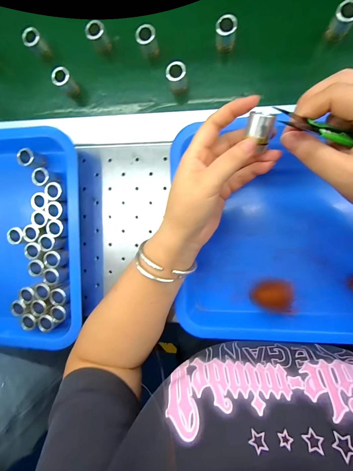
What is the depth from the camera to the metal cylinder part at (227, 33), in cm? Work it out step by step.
Edges: (226, 13), (226, 52)
True size across the view ≈ 4.8 cm
Size in the image = 52 - 13 = 39 px
Focal length ≈ 230 px
Distance = focal length · true size / size in the image = 230 · 4.8 / 39 = 28.3 cm
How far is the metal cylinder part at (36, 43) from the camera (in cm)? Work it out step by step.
Edges: (26, 28), (48, 59)
True size across the view ≈ 5.4 cm
Size in the image = √((48 - 26)² + (59 - 28)²) = 38 px
Distance = focal length · true size / size in the image = 230 · 5.4 / 38 = 32.7 cm
